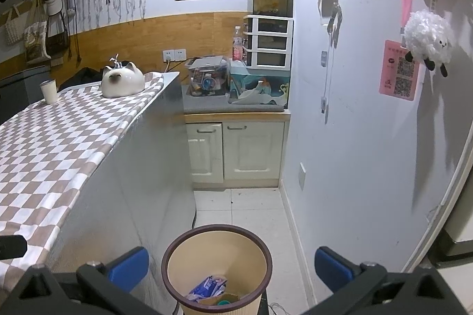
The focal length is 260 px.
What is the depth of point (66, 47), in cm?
148.8
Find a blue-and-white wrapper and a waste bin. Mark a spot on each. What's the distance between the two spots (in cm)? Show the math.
Blue-and-white wrapper: at (209, 288), depth: about 68.8 cm
Waste bin: at (194, 257), depth: about 65.9 cm
Gap in the image plane: about 10.8 cm
Depth gap = 68.8 - 65.9 = 2.9 cm
Straight-line distance = sqrt(gap in the image plane^2 + depth gap^2) = sqrt(10.8^2 + 2.9^2) = 11.2 cm
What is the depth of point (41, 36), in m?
1.351
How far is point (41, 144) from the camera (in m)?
0.529
